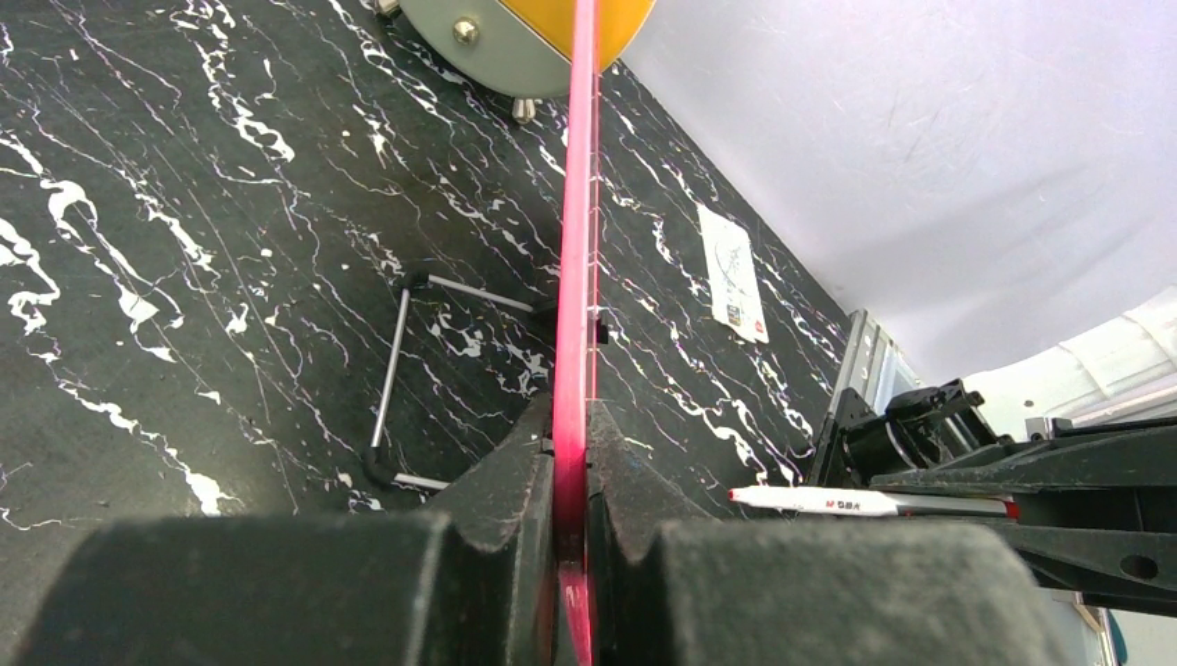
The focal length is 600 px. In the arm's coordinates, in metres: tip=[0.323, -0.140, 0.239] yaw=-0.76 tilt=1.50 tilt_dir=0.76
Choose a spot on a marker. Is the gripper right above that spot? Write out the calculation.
Marker: at (811, 500)
Going straight down, the gripper lands at: (312, 581)
Gap right in the picture ≈ 0.140 m
Gap up in the picture ≈ 0.013 m
Picture right, in the arm's axes = (cos(yaw), sin(yaw)) = (cos(-0.76), sin(-0.76)) = (0.725, -0.689)
Picture up, in the arm's axes = (-sin(yaw), cos(yaw)) = (0.689, 0.725)
Move = gap right * picture right + gap up * picture up = 0.140 * (0.725, -0.689) + 0.013 * (0.689, 0.725) = (0.110, -0.087) m
Target = tip + move = (0.323, -0.140) + (0.110, -0.087) = (0.433, -0.227) m
Distance to move = sqrt(0.110^2 + (-0.087)^2) = 0.140 m
Lined up (within 0.02 m)? 0.140 >= 0.02, so no
